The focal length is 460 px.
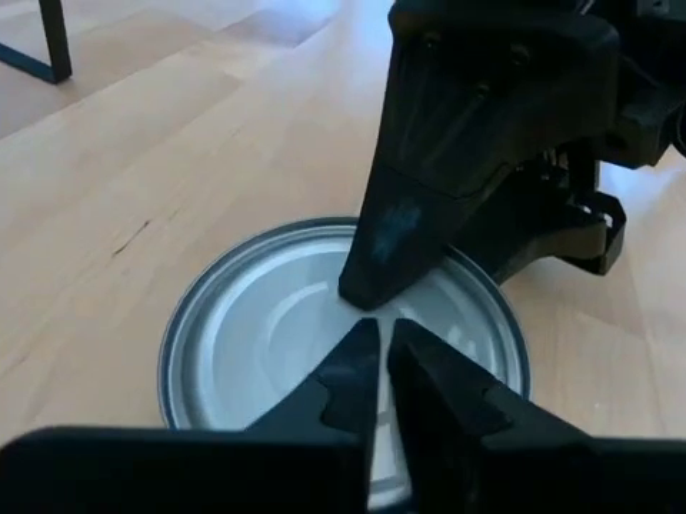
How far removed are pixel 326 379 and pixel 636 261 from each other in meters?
0.23

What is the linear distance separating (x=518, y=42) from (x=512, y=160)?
0.03m

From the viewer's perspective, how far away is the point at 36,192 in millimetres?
168

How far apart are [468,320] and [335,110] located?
17.8cm

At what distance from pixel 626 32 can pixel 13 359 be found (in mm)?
199

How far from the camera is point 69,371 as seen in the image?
126mm

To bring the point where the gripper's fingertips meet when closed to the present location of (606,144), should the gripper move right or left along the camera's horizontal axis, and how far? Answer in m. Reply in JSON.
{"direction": "right", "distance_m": 0.077}

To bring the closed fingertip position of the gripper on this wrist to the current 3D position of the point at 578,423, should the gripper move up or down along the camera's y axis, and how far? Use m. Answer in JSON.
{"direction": "down", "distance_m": 0.038}

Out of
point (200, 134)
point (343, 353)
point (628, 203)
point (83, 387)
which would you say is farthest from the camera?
point (628, 203)

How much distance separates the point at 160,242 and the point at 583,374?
167 millimetres

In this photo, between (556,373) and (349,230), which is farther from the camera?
(556,373)

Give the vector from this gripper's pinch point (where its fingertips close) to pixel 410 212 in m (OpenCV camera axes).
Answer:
(0.012, -0.033, 0.021)

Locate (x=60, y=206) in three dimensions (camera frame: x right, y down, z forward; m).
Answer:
(-0.104, -0.019, 0.166)

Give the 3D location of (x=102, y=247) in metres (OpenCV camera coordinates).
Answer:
(-0.084, -0.003, 0.159)

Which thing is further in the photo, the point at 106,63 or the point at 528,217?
the point at 106,63

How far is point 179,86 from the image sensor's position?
243mm

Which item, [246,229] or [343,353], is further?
[246,229]

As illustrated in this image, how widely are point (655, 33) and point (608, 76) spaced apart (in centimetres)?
3.6

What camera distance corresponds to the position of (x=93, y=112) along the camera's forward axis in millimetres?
209

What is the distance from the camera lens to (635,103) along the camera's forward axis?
0.14 metres

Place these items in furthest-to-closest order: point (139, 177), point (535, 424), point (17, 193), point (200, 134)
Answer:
point (200, 134) → point (139, 177) → point (17, 193) → point (535, 424)

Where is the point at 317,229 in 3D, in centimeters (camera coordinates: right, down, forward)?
(-0.8, -0.8, 14.2)

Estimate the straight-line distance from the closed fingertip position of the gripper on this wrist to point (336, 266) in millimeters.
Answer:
36

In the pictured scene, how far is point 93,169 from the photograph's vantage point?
0.603 ft

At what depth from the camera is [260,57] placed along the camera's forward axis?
0.29 m

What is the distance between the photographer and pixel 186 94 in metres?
0.24

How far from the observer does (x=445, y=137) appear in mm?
124
